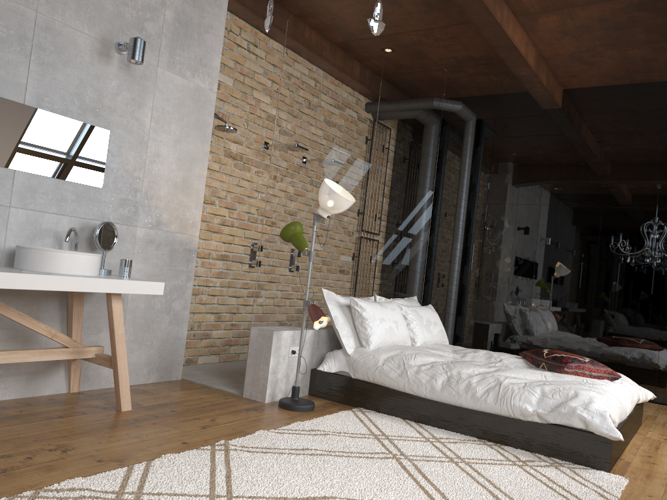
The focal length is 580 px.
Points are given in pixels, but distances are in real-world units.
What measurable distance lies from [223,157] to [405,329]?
87.5 inches

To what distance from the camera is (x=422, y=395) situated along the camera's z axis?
12.6ft

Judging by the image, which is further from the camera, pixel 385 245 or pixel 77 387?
pixel 385 245

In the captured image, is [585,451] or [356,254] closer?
[585,451]

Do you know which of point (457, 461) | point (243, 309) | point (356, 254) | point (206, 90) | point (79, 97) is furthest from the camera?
point (243, 309)

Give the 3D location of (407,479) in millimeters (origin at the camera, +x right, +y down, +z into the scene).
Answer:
(348, 1081, 2719)

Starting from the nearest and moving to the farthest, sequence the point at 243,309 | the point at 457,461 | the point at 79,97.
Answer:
the point at 457,461
the point at 79,97
the point at 243,309

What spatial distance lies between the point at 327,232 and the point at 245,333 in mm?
1496

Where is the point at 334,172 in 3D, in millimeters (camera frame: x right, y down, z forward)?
(8, -649, 4815)

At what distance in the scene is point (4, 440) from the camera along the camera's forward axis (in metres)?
2.66

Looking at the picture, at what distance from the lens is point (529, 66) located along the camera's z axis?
18.3 feet

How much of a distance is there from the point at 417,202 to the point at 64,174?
12.1 feet

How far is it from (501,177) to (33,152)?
17.3ft

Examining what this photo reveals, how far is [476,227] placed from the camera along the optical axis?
23.3 ft

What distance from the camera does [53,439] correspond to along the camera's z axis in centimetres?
275

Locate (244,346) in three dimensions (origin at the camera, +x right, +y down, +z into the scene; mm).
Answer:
(-865, 941, 5619)

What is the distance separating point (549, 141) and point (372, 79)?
2.65 meters

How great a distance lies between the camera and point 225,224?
5.28 metres

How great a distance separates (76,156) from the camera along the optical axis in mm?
3566

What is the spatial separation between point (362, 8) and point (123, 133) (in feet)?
7.89

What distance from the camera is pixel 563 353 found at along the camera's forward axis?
4.44m

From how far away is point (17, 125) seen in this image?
3.26m

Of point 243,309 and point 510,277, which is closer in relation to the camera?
point 243,309
